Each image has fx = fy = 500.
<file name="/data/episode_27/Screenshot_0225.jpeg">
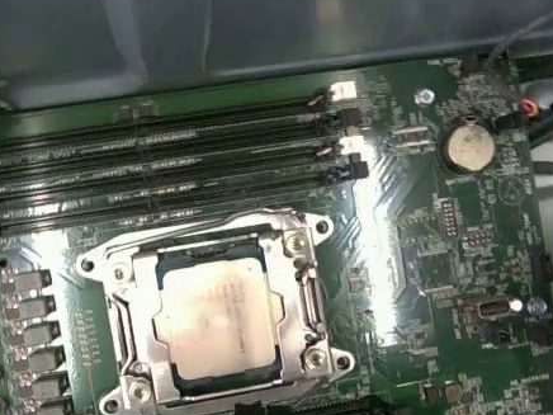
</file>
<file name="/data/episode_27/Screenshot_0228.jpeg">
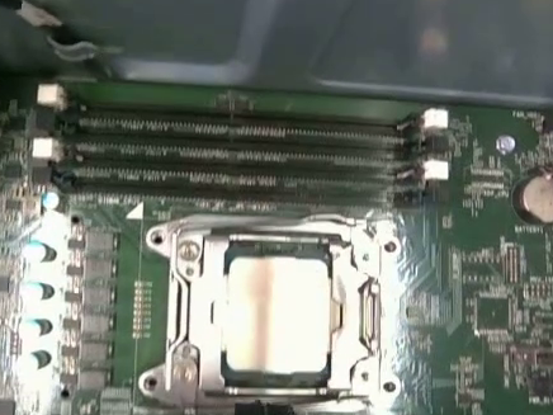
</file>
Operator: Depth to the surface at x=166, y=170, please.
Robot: ~20.0 cm.
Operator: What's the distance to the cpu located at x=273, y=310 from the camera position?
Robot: ~19.2 cm.
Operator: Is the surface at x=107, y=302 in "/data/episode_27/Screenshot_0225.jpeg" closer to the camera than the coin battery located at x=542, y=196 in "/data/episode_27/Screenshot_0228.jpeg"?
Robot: Yes.
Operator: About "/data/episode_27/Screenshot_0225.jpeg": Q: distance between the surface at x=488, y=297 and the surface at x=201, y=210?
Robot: ~12.3 cm.
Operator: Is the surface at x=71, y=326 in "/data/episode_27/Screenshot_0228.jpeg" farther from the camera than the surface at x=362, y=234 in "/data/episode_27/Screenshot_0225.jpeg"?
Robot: No.
